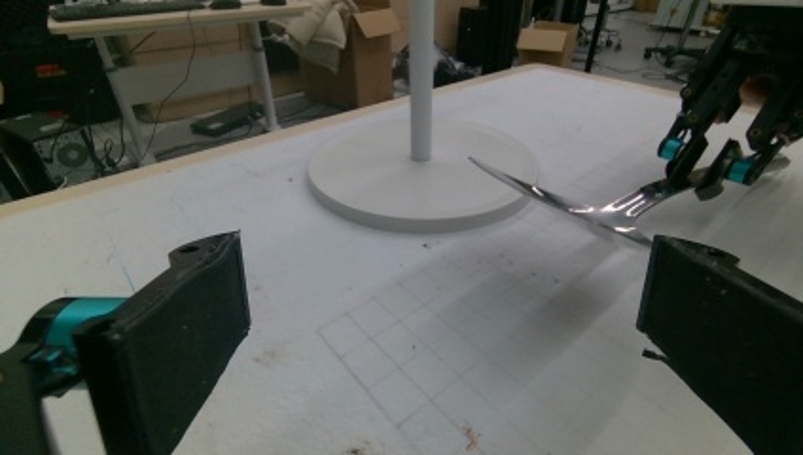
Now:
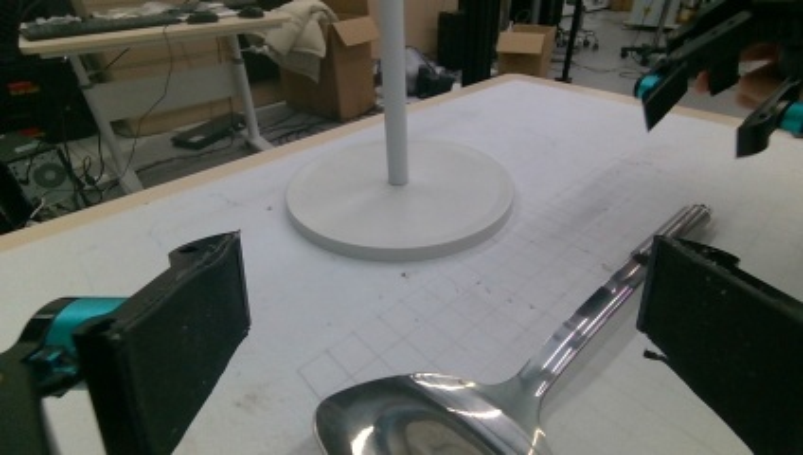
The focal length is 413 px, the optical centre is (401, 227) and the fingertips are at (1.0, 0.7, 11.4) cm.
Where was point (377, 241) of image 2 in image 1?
[399, 212]
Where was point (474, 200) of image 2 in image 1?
[498, 177]
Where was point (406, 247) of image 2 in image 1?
[428, 218]
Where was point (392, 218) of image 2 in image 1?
[414, 192]
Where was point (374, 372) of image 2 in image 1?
[394, 335]
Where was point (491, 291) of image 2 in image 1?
[514, 264]
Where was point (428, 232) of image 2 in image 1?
[451, 205]
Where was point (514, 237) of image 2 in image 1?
[538, 214]
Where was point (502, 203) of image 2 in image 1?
[527, 181]
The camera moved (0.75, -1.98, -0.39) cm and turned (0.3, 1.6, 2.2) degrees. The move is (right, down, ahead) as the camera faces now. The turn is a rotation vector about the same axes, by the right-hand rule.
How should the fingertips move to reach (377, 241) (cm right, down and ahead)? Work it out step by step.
In image 1: (399, 212)
Lens distortion: small
Without the rotation = (399, 212) rotated by (-0.3, -1.6, -2.2) degrees = (387, 214)
Shift in y = 214 - 241 = -27 px
Pixels from centre = 214 - 227 = -13 px
Depth = (focal length * move down - pixels from centre * move ahead) / shift = (413 * (-1.98) - (-13) * (-0.39)) / (-27) = (-817.74 - 5.07) / (-27) = -822.81 / (-27) = 30.5 cm
Right of the camera = (x - centre x) * depth / focal length = (377 - 401) * 30.5 / 413 = -1.8 cm
Down from the camera = (y - centre y) * depth / focal length = (241 - 227) * 30.5 / 413 = 1.0 cm
From the fingertips = (right, down, depth) - fingertips = (-1.8, 1.0, 30.5) - (1.0, 0.7, 11.4) = (-2.8, 0.3, 19.1) cm
Between the fingers? no
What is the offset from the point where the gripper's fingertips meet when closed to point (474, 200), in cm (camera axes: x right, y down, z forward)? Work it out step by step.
In image 1: (498, 177)
Lens distortion: small
Without the rotation = (498, 177) rotated by (-0.3, -1.6, -2.2) degrees = (484, 176)
Shift in y = 176 - 200 = -24 px
Pixels from centre = 176 - 227 = -51 px
Depth = (focal length * move down - pixels from centre * move ahead) / shift = (413 * (-1.98) - (-51) * (-0.39)) / (-24) = (-817.74 - 19.89) / (-24) = -837.63 / (-24) = 34.9 cm
Right of the camera = (x - centre x) * depth / focal length = (474 - 401) * 34.9 / 413 = 6.2 cm
Down from the camera = (y - centre y) * depth / focal length = (200 - 227) * 34.9 / 413 = -2.3 cm
From the fingertips = (right, down, depth) - fingertips = (6.2, -2.3, 34.9) - (1.0, 0.7, 11.4) = (5.2, -3.0, 23.5) cm
Between the fingers? no
